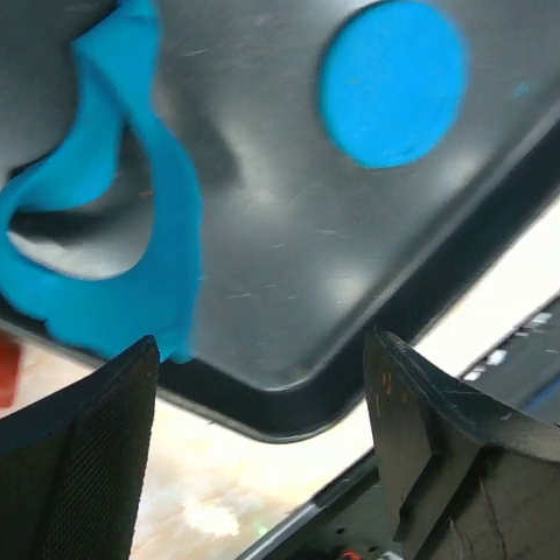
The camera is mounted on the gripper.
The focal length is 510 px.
<question>If this image were rotated 180 degrees, which side of the blue dough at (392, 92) would the gripper be on, left or right?
[A] left
[B] right</question>
<answer>B</answer>
<question>Is it false that the blue dough sits left of the photo's centre?
[A] no
[B] yes</question>
<answer>B</answer>
